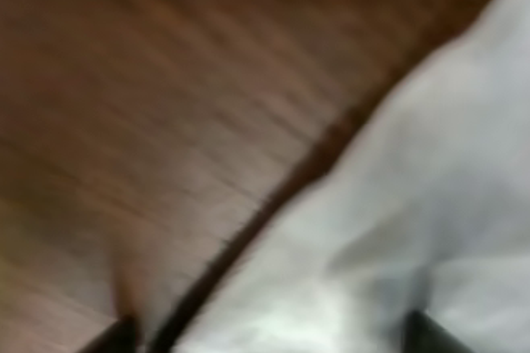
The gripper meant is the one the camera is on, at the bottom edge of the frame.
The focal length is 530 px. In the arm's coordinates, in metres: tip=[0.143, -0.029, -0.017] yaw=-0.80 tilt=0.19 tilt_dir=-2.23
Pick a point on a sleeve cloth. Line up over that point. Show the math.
Sleeve cloth: at (290, 352)
Where the gripper would land: (265, 340)
Gap right in the image: about 0.005 m
Gap up in the image: about -0.003 m
Image right, in the arm's axes = (cos(yaw), sin(yaw)) = (cos(-0.80), sin(-0.80)) = (0.697, -0.717)
Image up, in the arm's axes = (-sin(yaw), cos(yaw)) = (0.717, 0.697)
Move = gap right * image right + gap up * image up = 0.005 * (0.697, -0.717) + (-0.003) * (0.717, 0.697) = (0.001, -0.006) m
New position = tip + move = (0.143, -0.029) + (0.001, -0.006) = (0.144, -0.035) m
Distance to move = sqrt(0.001^2 + (-0.006)^2) = 0.006 m
Already lined up (within 0.02 m)? 0.006 < 0.02, so yes
